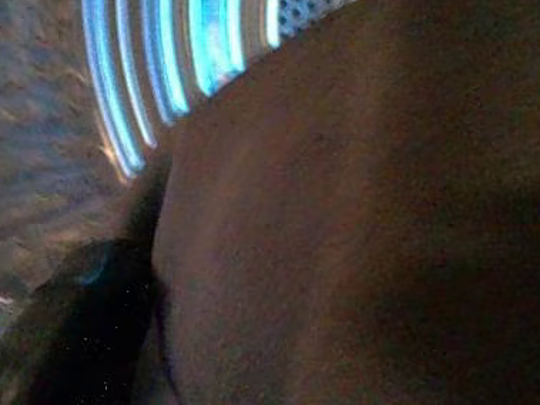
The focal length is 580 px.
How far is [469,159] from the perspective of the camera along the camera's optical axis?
62 millimetres

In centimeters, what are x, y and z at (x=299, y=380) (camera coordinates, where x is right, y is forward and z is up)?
(0.3, 6.4, -2.0)

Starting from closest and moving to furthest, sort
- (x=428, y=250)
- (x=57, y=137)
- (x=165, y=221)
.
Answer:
(x=428, y=250), (x=165, y=221), (x=57, y=137)

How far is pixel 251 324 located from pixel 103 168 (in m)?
0.41

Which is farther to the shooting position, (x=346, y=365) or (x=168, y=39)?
(x=168, y=39)

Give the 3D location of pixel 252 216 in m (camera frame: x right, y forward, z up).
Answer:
(-0.002, 0.077, -0.002)

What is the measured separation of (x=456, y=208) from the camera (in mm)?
60

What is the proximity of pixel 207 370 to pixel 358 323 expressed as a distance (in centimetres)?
2.8

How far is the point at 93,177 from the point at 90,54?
3.78 inches

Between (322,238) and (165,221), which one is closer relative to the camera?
(322,238)

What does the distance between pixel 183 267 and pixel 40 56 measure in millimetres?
384

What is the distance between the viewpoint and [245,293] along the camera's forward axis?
75mm

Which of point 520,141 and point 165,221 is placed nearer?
point 520,141

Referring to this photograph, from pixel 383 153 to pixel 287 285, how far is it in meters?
0.02

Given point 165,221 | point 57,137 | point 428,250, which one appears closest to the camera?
point 428,250

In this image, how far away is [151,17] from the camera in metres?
0.46

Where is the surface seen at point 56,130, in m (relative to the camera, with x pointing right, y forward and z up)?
(-0.160, 0.431, 0.054)

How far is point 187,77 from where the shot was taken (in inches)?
18.62

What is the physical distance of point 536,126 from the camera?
0.06m

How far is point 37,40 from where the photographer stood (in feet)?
1.36

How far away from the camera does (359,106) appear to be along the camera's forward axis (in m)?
0.07

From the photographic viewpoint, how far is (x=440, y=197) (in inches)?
2.40
